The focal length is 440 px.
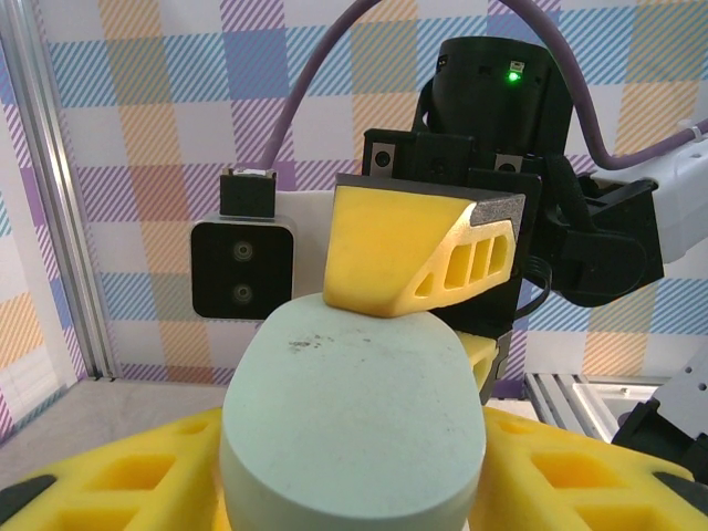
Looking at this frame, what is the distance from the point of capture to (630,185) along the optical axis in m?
0.242

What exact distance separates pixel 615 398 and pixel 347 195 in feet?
2.221

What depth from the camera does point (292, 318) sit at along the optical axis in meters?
0.083

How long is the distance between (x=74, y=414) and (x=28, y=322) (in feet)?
0.513

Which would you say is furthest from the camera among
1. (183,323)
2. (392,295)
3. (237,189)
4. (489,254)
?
(183,323)

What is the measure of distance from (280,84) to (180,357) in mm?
493

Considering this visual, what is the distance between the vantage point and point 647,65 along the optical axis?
54.7cm

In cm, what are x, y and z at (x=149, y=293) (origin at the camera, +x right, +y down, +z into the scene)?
(-33.8, 4.6, 73.9)

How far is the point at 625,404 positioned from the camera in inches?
23.96

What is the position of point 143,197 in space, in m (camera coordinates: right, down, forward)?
(-0.324, -0.110, 0.685)

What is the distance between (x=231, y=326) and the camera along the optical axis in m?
0.739

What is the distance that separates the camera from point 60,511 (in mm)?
55

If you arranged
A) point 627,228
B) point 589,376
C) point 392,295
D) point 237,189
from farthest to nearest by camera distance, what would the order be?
point 589,376 > point 627,228 > point 237,189 > point 392,295

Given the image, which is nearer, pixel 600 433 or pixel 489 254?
pixel 489 254

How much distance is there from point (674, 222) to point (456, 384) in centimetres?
23.9

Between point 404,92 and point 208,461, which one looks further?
point 404,92

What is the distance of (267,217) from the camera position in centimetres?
18.0

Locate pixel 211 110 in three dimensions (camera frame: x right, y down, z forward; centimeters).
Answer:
(-19.8, -22.8, 62.9)

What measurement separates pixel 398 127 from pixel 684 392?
0.442 metres

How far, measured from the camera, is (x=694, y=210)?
0.788 feet

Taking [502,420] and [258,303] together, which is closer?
[502,420]

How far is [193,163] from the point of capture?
2.157ft

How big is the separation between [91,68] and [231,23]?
0.737 feet
